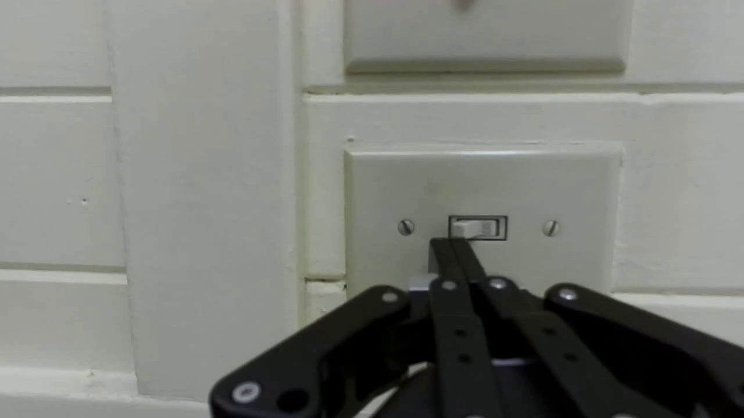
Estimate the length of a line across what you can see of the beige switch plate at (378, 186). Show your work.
True span ~ 11.0 cm
Opposite edges: (346, 221), (615, 217)
Apparent span = sqrt((615 - 346)**2 + (221 - 217)**2) = 269 px
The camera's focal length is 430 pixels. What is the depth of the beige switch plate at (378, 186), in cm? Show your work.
Distance from the camera = focal length * true span / apparent span = 430 * 11.0 / 269 = 17.6 cm
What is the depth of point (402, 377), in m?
0.122
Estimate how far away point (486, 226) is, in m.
0.177
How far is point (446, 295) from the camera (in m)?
0.121
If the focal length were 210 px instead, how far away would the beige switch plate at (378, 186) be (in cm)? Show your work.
Distance from the camera = focal length * true span / apparent span = 210 * 11.0 / 269 = 8.6 cm
